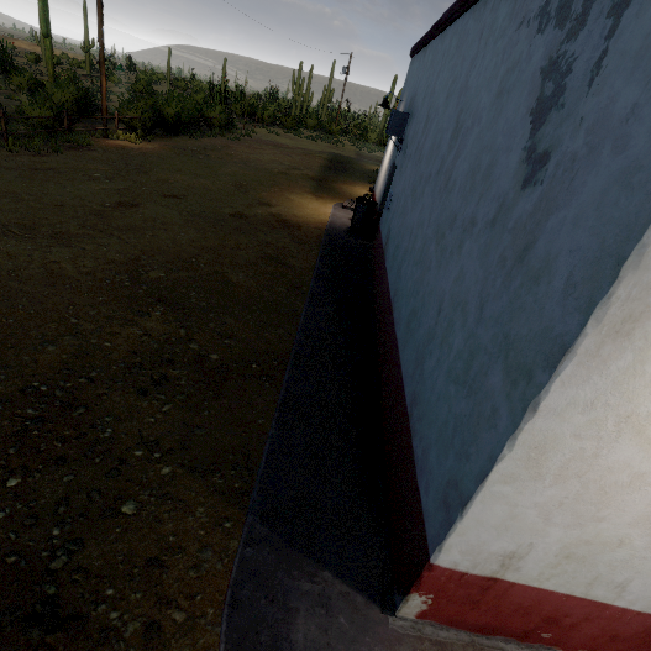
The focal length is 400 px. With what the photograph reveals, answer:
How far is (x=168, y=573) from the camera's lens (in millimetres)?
3008

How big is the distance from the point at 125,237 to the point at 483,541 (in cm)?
787

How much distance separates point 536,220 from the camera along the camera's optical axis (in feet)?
7.99

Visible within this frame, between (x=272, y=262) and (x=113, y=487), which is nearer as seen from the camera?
(x=113, y=487)

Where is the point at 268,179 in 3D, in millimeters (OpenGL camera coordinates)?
(-2202, 5618, -15087)

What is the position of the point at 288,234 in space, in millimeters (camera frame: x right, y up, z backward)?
(-992, 2428, -10393)

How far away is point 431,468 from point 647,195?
225 cm

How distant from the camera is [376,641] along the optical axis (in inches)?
116

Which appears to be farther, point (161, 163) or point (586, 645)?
point (161, 163)

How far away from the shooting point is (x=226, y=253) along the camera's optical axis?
8401mm

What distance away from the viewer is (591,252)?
1875mm

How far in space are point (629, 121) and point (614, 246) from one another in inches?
24.2

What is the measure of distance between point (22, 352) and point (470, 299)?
16.3 feet

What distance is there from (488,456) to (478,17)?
556 centimetres

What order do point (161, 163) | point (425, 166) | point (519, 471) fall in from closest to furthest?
point (519, 471)
point (425, 166)
point (161, 163)

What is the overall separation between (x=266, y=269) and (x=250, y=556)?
583 cm

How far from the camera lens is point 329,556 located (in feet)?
11.1

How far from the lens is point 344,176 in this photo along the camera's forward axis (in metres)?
19.8

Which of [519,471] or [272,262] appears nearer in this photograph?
[519,471]

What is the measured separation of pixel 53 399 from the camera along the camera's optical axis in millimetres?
4122

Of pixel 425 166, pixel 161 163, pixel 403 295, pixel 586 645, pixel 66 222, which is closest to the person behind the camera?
pixel 586 645

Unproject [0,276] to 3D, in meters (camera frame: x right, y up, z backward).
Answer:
(-4.85, 0.75, -5.77)

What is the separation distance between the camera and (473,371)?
2786 millimetres
